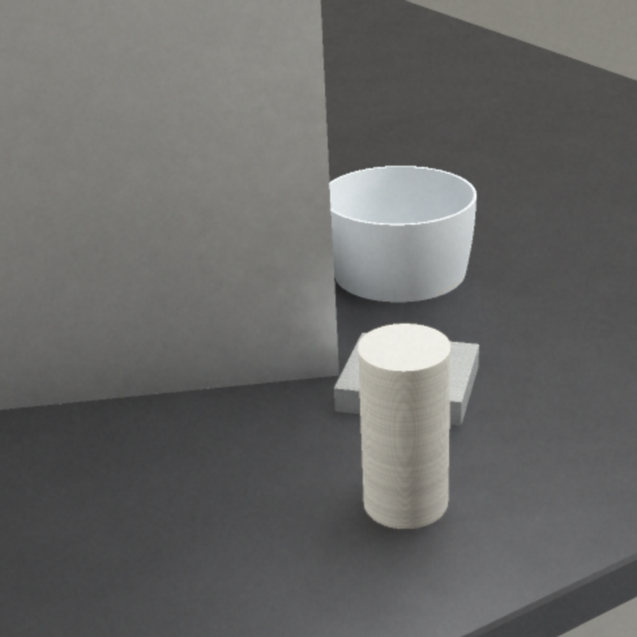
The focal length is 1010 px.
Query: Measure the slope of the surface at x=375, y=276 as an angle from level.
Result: 82 deg
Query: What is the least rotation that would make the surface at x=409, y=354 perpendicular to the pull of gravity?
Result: 0 deg
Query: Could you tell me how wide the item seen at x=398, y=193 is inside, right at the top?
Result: 4.1in
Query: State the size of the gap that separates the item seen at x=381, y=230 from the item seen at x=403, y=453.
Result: 7.3in
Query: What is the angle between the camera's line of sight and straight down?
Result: 61 deg
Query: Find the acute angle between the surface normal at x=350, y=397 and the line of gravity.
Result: 90 deg
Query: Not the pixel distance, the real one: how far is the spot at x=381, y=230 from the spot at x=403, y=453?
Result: 9.0in
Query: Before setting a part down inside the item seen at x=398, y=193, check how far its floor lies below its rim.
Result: 2.1in
